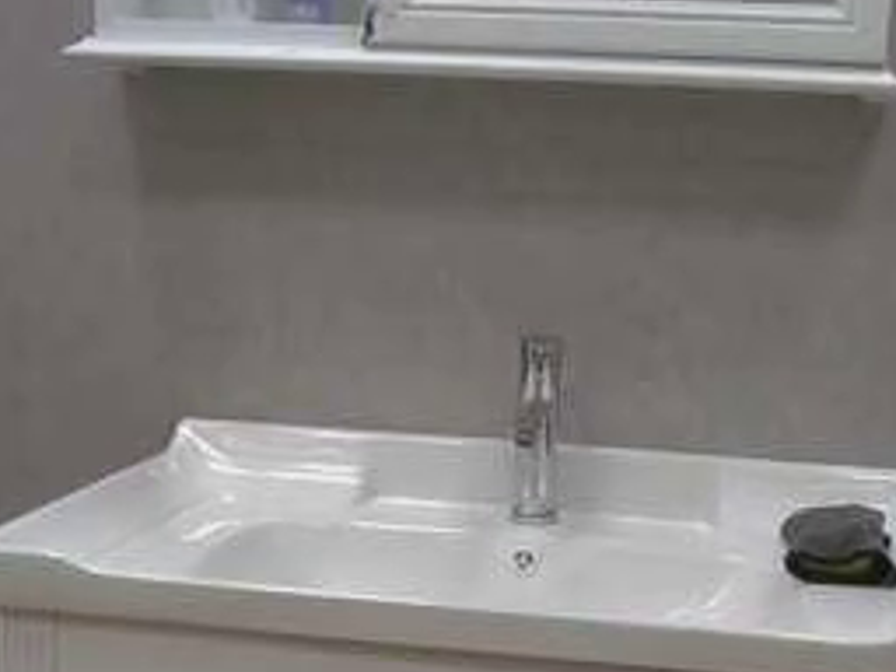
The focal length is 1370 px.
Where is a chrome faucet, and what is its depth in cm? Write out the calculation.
Position in the image: (540, 351)
Opposite edges: (533, 523), (539, 338)
Span in pixels = √((539 - 533)² + (523 - 338)²) = 185 px
True span ≈ 18.2 cm
Depth = focal length × true span / span in pixels = 1370 × 18.2 / 185 = 134.8 cm
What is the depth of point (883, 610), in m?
1.10
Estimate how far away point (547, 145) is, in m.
1.32
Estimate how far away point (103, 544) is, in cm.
108.1
